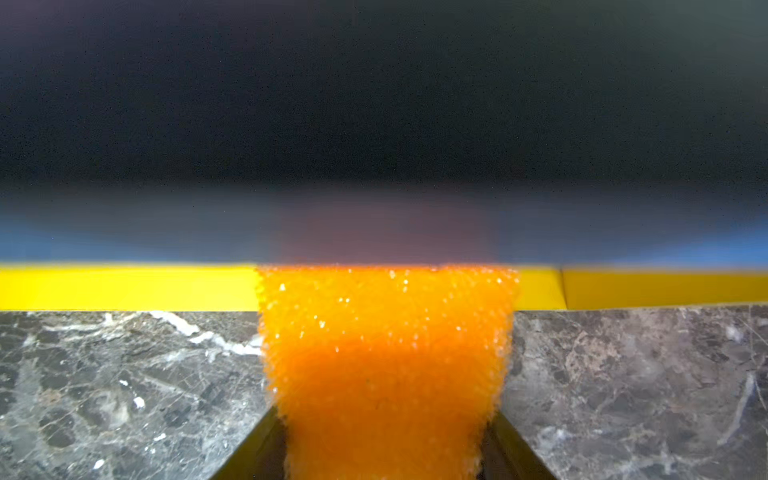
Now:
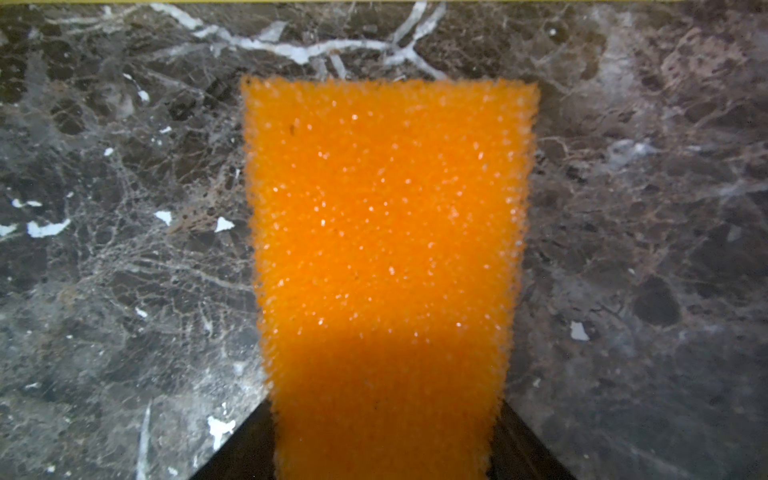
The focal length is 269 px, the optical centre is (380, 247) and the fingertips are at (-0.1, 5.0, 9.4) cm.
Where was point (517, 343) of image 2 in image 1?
out of view
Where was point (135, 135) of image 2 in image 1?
[128, 445]
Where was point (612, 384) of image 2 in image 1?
out of view
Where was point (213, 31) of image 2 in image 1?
[208, 336]
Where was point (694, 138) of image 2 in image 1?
[596, 422]
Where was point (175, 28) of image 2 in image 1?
[173, 334]
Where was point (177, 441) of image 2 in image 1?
out of view
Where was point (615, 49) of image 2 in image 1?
[531, 349]
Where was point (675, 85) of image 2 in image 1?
[577, 378]
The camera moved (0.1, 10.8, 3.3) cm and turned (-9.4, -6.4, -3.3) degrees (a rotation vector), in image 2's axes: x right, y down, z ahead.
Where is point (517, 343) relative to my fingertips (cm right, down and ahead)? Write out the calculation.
In image 1: out of view, so can't triangulate
Depth by eye ≈ 10.4 cm
Right of the camera ≈ 5.3 cm
Down from the camera ≈ 3.4 cm
From the fingertips = (right, down, depth) − fingertips = (5.3, 3.4, 10.4) − (-0.1, 5.0, 9.4) = (5.4, -1.6, 1.0) cm
Is that point where the fingertips would close? no
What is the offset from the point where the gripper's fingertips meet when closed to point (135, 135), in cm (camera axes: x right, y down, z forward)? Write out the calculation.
In image 1: (128, 445)
Lens distortion: small, but non-square pixels can throw off triangulation
Depth by eye ≈ 12.3 cm
Right of the camera ≈ -11.2 cm
Down from the camera ≈ -4.8 cm
From the fingertips = (right, down, depth) − fingertips = (-11.2, -4.8, 12.3) − (-0.1, 5.0, 9.4) = (-11.1, -9.8, 2.9) cm
Is that point where the fingertips would close? no
